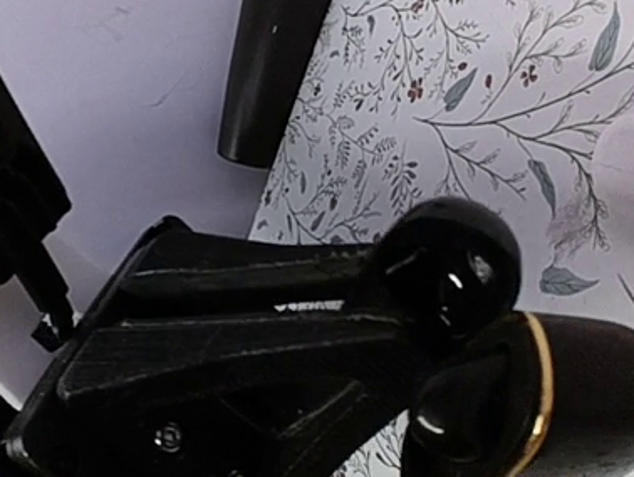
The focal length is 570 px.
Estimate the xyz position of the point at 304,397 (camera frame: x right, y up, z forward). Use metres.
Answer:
(-0.003, -0.036, 0.127)

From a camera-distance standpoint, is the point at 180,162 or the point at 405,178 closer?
the point at 405,178

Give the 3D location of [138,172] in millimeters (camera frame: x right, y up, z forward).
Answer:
(-204, 75, 630)

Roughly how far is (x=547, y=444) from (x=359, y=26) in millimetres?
468

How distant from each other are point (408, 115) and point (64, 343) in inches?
11.31

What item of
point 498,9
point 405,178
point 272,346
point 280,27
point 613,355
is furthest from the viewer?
point 280,27

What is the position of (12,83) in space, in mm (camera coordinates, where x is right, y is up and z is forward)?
(-330, 168, 546)

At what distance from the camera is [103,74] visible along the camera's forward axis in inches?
22.84

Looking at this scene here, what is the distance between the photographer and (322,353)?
0.098m

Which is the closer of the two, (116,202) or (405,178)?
(405,178)

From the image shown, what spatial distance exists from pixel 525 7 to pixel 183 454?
0.278 meters

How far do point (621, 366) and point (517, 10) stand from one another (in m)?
0.276

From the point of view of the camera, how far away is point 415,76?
37.8cm

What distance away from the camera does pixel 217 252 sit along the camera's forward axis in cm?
13.3

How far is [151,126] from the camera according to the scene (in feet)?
2.026

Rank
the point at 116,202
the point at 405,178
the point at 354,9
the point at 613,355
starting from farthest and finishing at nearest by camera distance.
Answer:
the point at 116,202 → the point at 354,9 → the point at 405,178 → the point at 613,355

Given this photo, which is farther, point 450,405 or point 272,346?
point 272,346

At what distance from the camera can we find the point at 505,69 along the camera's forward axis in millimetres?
291

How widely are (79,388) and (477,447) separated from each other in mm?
84

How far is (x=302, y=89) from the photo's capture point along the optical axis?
1.866 feet

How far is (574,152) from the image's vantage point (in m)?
0.236

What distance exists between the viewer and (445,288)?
0.087m

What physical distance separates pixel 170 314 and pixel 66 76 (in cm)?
53.2
